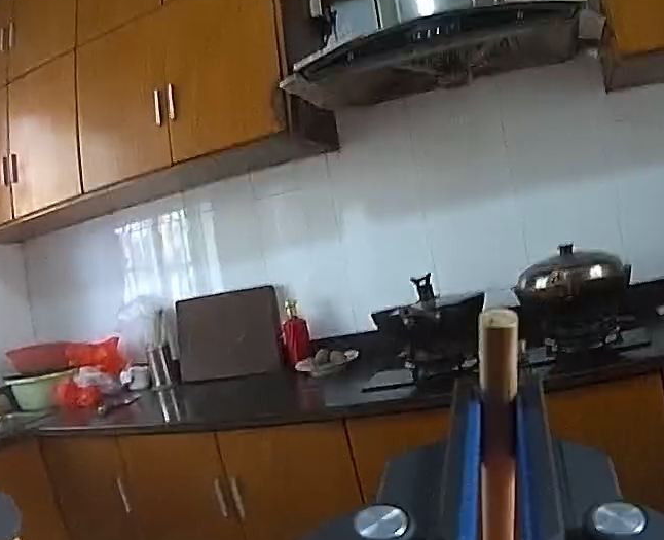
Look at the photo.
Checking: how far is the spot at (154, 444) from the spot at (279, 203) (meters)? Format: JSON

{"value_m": 0.908}

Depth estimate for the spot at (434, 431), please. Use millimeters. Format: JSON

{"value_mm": 1417}

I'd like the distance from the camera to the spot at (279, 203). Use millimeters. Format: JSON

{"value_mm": 2164}

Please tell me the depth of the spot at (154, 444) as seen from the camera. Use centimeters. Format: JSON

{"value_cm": 171.6}

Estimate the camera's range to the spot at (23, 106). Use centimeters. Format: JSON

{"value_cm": 214.6}

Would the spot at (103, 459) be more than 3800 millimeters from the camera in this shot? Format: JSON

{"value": false}

